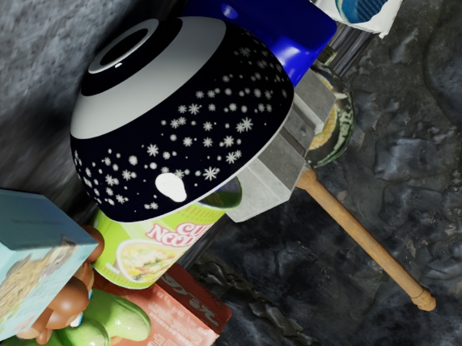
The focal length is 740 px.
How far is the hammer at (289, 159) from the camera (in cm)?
77.3
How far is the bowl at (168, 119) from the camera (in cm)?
37.9
